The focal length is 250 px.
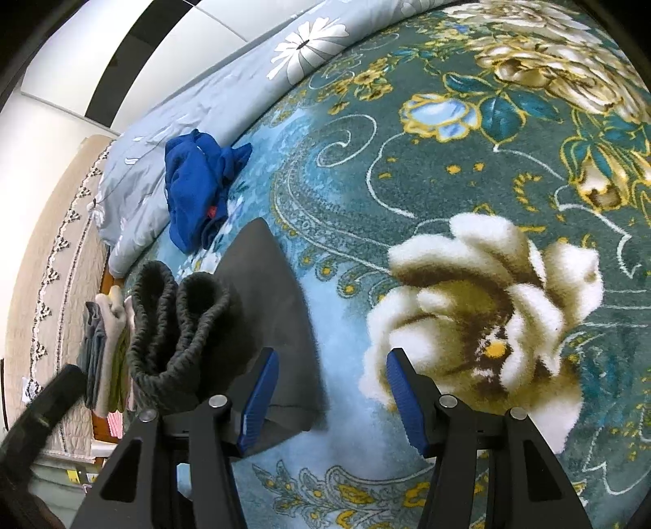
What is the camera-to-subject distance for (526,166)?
0.116m

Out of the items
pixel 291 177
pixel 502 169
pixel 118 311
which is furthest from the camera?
pixel 118 311

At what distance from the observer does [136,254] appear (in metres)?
0.705

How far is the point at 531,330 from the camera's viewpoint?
0.101 metres

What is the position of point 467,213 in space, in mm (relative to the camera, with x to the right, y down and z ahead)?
(89, -46, 139)

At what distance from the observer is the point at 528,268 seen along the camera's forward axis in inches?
4.25

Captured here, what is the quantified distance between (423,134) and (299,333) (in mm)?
193

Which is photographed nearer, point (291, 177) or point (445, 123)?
point (445, 123)

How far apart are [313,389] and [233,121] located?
510 millimetres

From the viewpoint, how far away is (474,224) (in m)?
0.134

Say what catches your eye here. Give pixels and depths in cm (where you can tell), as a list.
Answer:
- ribbed waistband (171, 326)
- light blue daisy duvet (228, 98): 45.2 cm
- crumpled blue garment (199, 187): 33.9 cm

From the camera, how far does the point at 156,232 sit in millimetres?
621

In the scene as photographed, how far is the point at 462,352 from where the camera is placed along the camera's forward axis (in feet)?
0.399

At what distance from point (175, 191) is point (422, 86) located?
42.0 cm

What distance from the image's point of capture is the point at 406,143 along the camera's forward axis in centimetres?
18.3

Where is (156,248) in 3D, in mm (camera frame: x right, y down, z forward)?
(-527, -112, 619)

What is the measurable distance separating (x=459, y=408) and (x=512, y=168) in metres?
0.156

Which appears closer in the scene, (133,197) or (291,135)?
(291,135)
